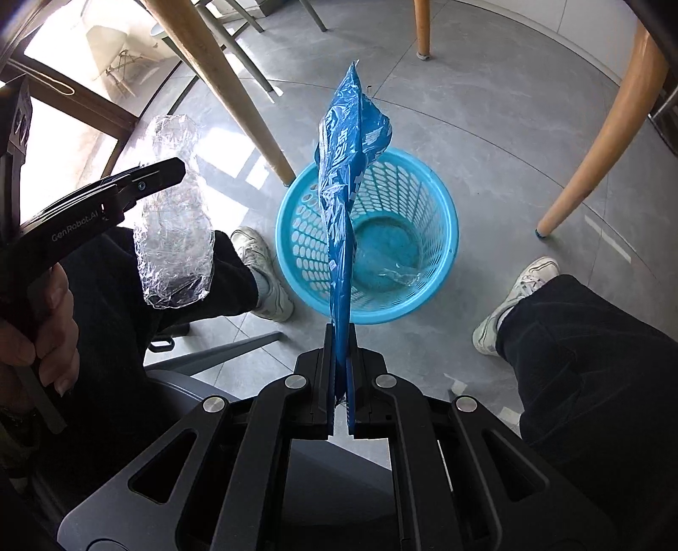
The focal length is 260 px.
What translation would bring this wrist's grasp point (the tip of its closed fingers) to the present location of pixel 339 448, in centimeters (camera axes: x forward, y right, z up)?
(5.1, 0.0, -11.3)

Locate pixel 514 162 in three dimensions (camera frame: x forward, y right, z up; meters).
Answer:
(0.531, 0.464, 0.280)

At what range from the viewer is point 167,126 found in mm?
139

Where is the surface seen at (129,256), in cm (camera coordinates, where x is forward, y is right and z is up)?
(25.3, -26.3, 1.6)

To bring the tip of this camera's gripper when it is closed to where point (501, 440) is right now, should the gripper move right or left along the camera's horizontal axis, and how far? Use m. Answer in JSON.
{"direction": "right", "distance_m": 0.044}

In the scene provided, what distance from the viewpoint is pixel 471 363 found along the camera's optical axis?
20.35 inches

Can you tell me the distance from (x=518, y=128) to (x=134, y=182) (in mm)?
836

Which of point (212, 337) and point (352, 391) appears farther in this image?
point (212, 337)

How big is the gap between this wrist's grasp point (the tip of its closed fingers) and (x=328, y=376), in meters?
0.042

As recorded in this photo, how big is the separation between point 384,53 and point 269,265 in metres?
0.819

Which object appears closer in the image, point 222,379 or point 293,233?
point 293,233

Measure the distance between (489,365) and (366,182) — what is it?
1.603 feet

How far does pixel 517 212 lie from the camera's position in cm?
52.0

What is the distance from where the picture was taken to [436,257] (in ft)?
1.304

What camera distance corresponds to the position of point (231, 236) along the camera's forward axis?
670 mm

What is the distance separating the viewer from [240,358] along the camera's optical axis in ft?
2.224

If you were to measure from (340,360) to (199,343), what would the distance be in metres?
0.802

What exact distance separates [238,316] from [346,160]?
0.692 meters

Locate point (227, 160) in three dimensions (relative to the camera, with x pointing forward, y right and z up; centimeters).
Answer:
(78.0, -37.4, 36.9)

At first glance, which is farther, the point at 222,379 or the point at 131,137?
the point at 131,137

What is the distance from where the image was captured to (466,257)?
54.9 cm

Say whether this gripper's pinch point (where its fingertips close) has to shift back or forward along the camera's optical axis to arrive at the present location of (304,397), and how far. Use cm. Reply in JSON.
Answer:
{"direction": "back", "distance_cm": 5.1}

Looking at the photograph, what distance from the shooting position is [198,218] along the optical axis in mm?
147

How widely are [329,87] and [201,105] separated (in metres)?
0.632

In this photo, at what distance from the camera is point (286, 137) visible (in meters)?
0.723

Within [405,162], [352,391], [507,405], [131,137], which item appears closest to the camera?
[352,391]

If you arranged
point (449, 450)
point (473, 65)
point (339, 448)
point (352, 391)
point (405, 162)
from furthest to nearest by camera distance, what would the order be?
point (473, 65) > point (405, 162) > point (339, 448) > point (352, 391) > point (449, 450)
